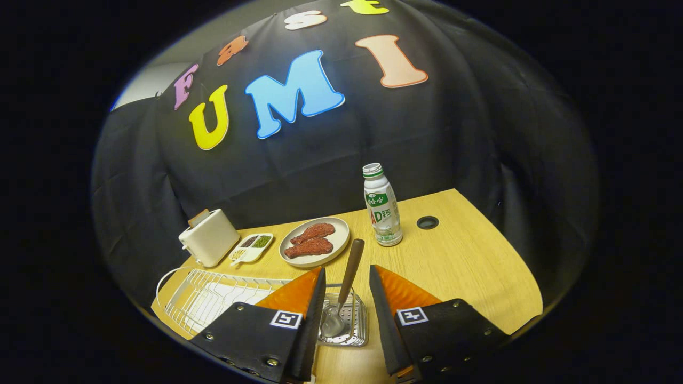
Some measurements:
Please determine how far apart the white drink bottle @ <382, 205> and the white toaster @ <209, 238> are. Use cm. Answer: 59.9
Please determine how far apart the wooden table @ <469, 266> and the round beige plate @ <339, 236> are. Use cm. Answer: 32.0
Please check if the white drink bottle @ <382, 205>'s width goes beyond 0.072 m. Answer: No
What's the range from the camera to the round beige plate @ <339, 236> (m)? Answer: 0.445
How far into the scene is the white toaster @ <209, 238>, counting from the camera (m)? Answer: 0.472
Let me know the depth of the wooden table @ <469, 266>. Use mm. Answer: 224
